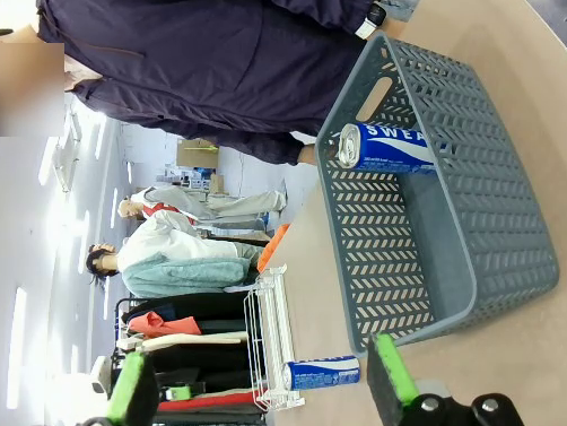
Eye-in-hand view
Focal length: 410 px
the spot at pixel (550, 351) depth (from camera): 0.343 meters
distance from the spot at pixel (560, 293) to the spot at pixel (506, 106): 0.218 meters
viewer distance to the spot at pixel (111, 42): 0.644 meters
the spot at pixel (532, 390) distance from viewpoint: 0.356 meters
depth margin the spot at pixel (92, 50) over the spot at pixel (560, 293): 0.313 meters
